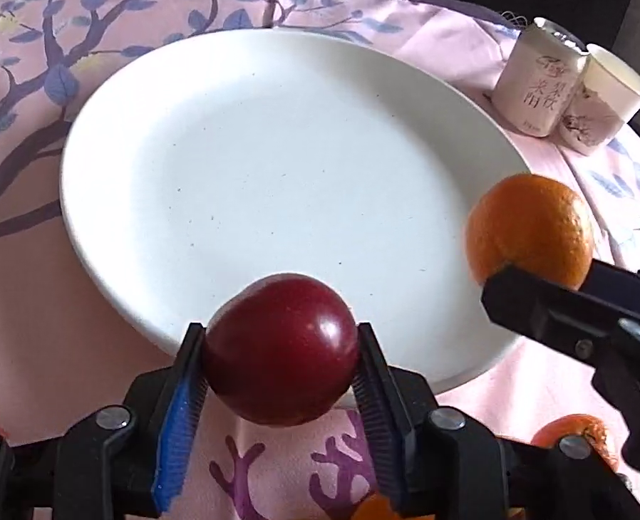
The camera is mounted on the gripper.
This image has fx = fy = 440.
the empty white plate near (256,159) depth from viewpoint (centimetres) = 24
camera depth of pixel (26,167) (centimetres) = 20
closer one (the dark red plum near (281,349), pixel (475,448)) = pixel (475,448)
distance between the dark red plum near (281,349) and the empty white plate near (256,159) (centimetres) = 16
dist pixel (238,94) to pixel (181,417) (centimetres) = 23
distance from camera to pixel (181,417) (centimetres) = 9
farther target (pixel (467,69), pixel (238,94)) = pixel (467,69)
